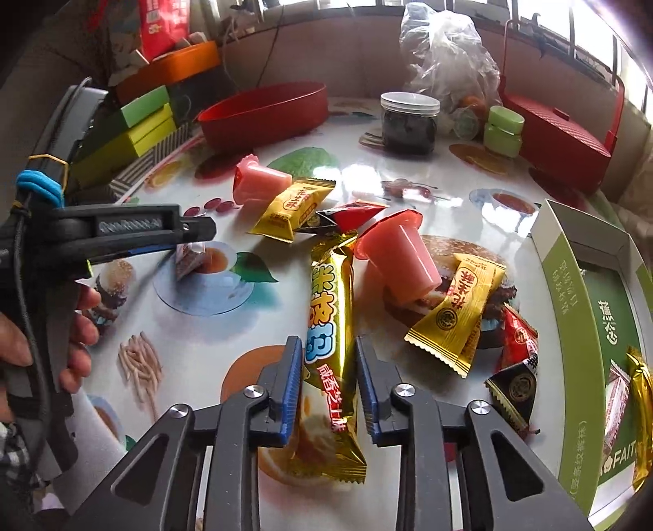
Is a long gold bar in the frame? Yes or no?
Yes

